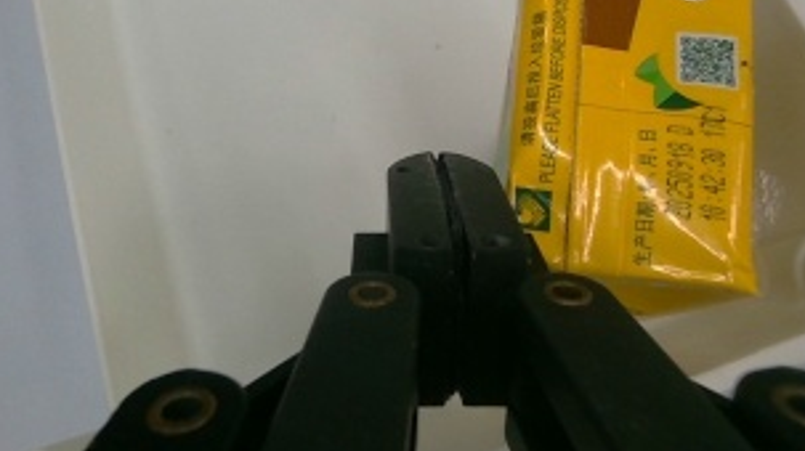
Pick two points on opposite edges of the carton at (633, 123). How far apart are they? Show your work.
True size ≈ 3.8 cm
Edges: (510, 125), (752, 123)
Size in the image = √((752 − 510)² + (125 − 123)²) = 242 px
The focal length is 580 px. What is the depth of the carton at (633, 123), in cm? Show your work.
Depth = focal length × true size / size in the image = 580 × 3.8 / 242 = 9.1 cm
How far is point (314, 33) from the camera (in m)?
0.23
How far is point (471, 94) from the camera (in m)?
0.21
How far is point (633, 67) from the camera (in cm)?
9.5
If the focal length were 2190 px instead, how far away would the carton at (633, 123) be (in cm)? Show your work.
Depth = focal length × true size / size in the image = 2190 × 3.8 / 242 = 34.4 cm
